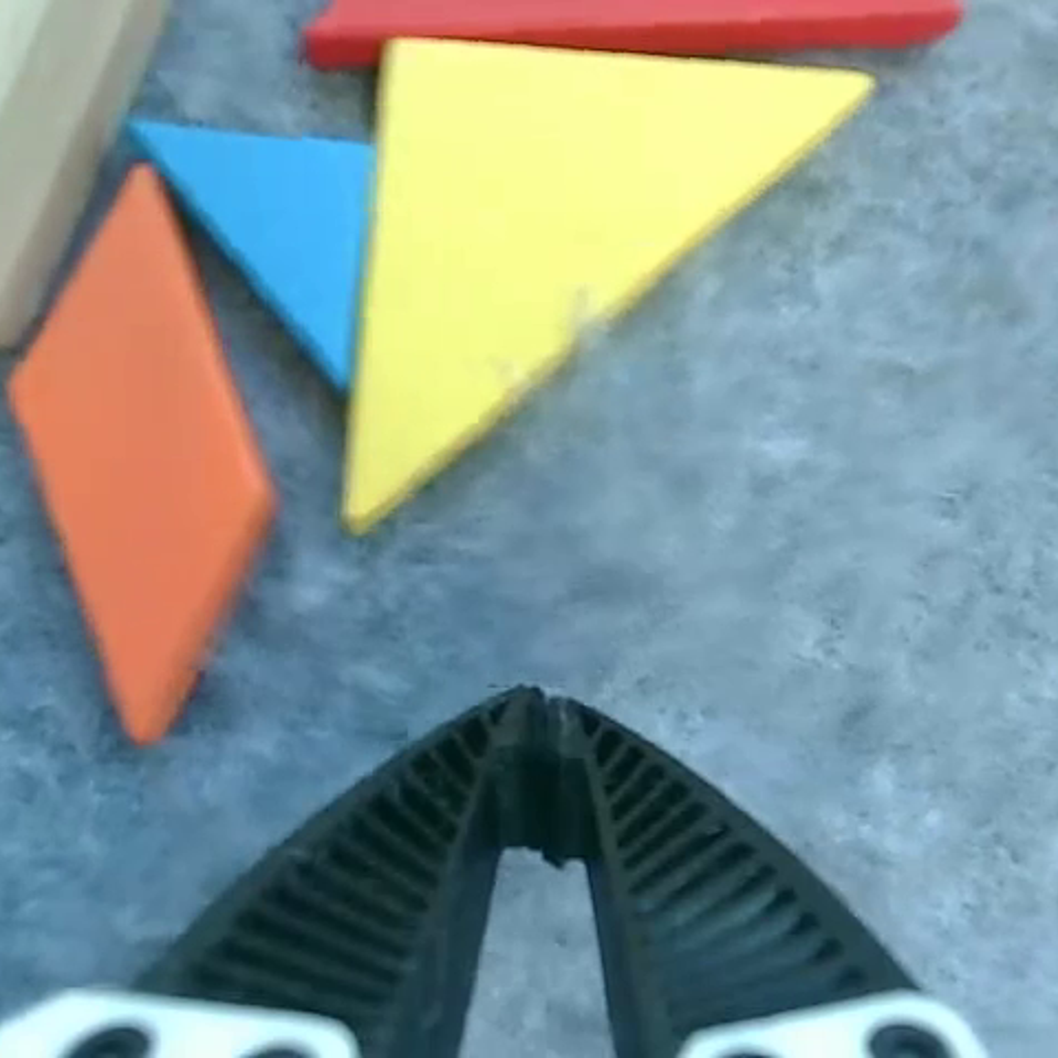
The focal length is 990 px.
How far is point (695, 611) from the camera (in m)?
0.138
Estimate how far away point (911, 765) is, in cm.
13.9
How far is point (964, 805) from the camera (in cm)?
13.9
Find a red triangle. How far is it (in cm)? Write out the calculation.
Pixel: (347, 42)
Edges: (305, 34), (944, 34)
Span in the image = 944 - 305 = 639 px
Physical span: about 9.2 cm
Depth = focal length * physical span / span in the image = 990 * 9.2 / 639 = 14.3 cm
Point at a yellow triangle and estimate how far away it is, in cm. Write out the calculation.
Pixel: (552, 177)
Edges: (391, 49), (617, 311)
Span in the image = sqrt((617 - 391)^2 + (311 - 49)^2) = 346 px
Physical span: about 4.7 cm
Depth = focal length * physical span / span in the image = 990 * 4.7 / 346 = 13.4 cm
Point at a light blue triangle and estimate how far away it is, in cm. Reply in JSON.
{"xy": [283, 203], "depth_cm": 13.2}
